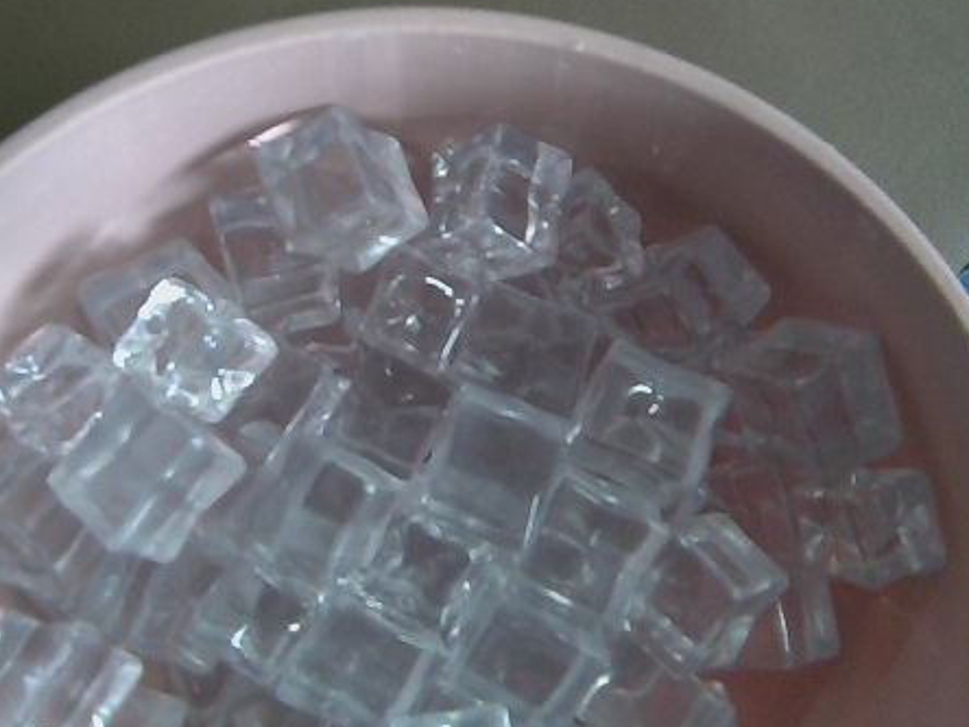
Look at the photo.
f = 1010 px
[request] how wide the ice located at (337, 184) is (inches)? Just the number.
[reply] 1.0
